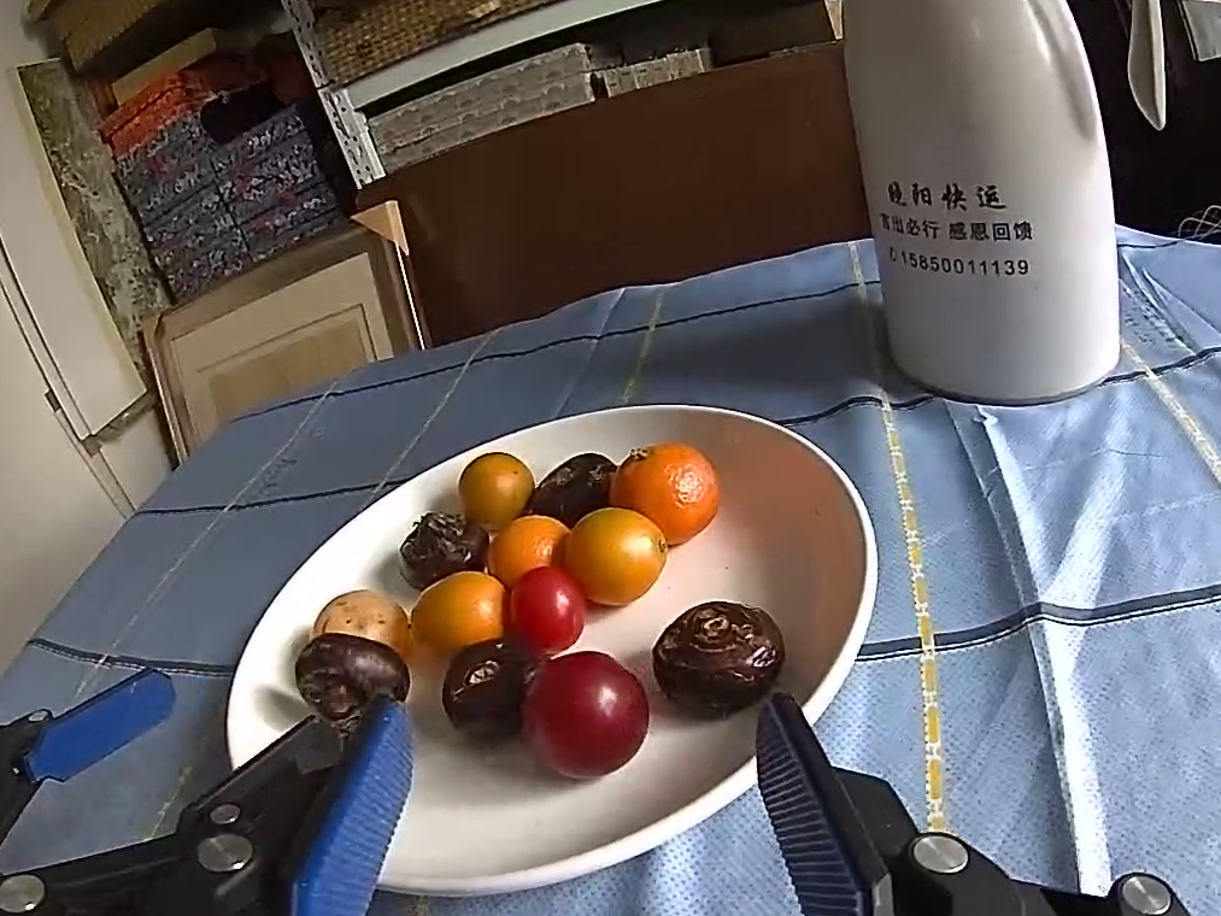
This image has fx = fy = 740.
Which half of the photo would a careless crop have to discard to lose the white thermos jug, right or left?
=> Right
Which vertical edge of the frame is the closest one to the white thermos jug, right or left?
=> Right
